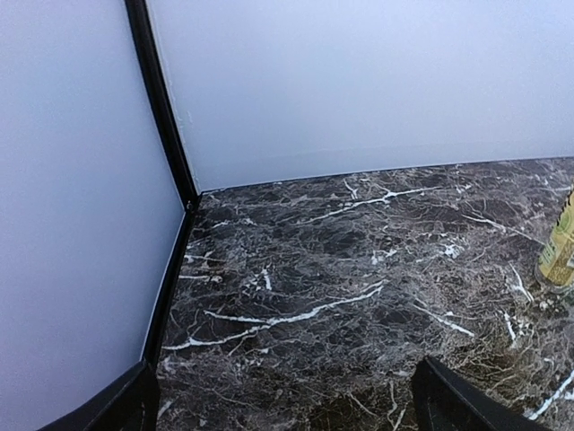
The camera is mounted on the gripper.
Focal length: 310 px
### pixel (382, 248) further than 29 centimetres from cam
Yes.

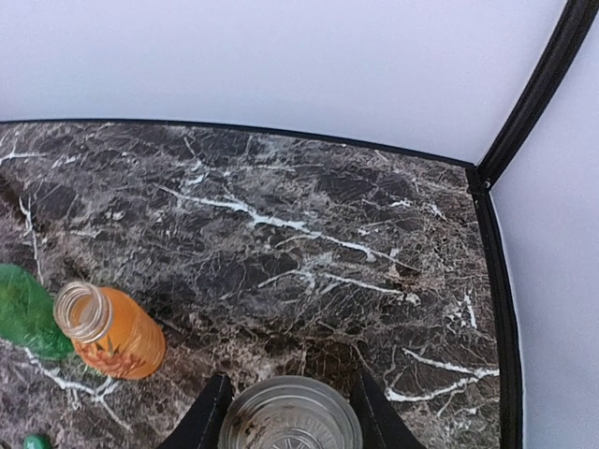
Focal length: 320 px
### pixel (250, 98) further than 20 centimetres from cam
Yes.

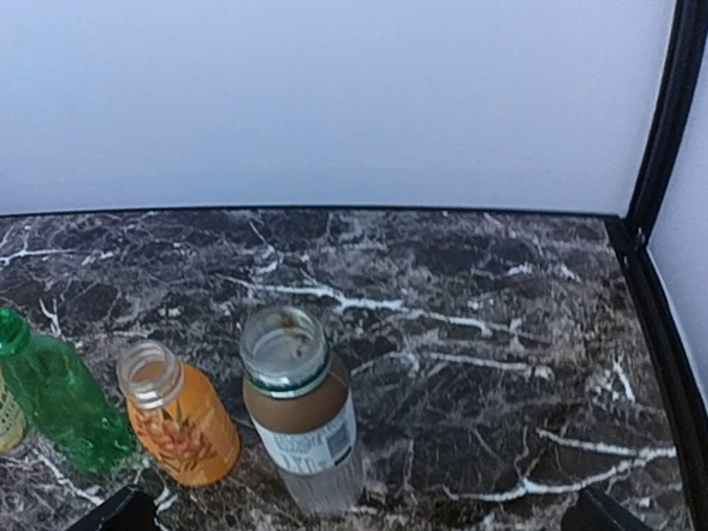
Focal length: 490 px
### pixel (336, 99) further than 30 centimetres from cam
Yes.

